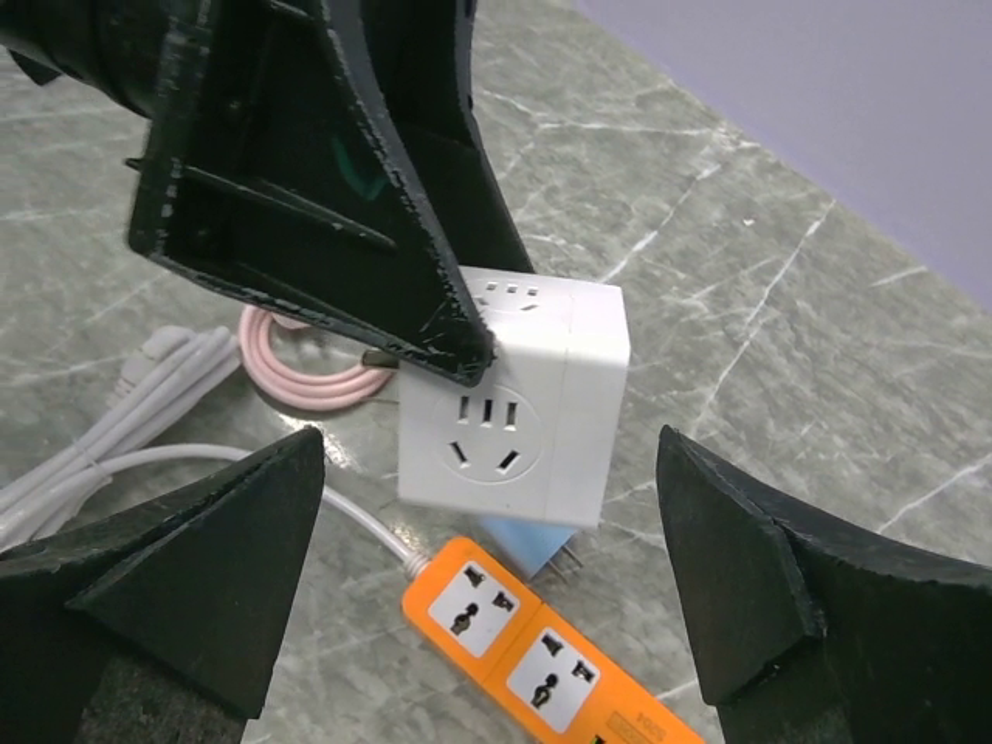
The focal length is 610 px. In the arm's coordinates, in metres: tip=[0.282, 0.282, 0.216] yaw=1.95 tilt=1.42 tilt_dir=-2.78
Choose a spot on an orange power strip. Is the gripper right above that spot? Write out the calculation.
Orange power strip: at (555, 682)
Going straight down, the gripper lands at: (480, 467)
Error right in the picture ≈ 0.049 m
Error up in the picture ≈ -0.040 m
Picture right, in the arm's axes = (cos(yaw), sin(yaw)) = (cos(1.95), sin(1.95)) = (-0.370, 0.929)
Picture up, in the arm's axes = (-sin(yaw), cos(yaw)) = (-0.929, -0.370)
Move = error right · picture right + error up · picture up = 0.049 · (-0.370, 0.929) + (-0.040) · (-0.929, -0.370) = (0.019, 0.060) m
Goal = tip + move = (0.282, 0.282) + (0.019, 0.060) = (0.301, 0.342) m
Distance to move = √(0.019² + 0.060²) = 0.063 m
Lined up (within 0.02 m)? 0.063 ≥ 0.02, so no
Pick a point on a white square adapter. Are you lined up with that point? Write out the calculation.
White square adapter: at (518, 445)
Going straight down, the gripper lands at: (480, 467)
Error right in the picture ≈ 0.009 m
Error up in the picture ≈ 0.005 m
Picture right, in the arm's axes = (cos(yaw), sin(yaw)) = (cos(1.95), sin(1.95)) = (-0.370, 0.929)
Picture up, in the arm's axes = (-sin(yaw), cos(yaw)) = (-0.929, -0.370)
Move = error right · picture right + error up · picture up = 0.009 · (-0.370, 0.929) + 0.005 · (-0.929, -0.370) = (-0.008, 0.007) m
Goal = tip + move = (0.282, 0.282) + (-0.008, 0.007) = (0.274, 0.289) m
Distance to move = √((-0.008)² + 0.007²) = 0.011 m
Lined up (within 0.02 m)? 0.011 < 0.02, so yes
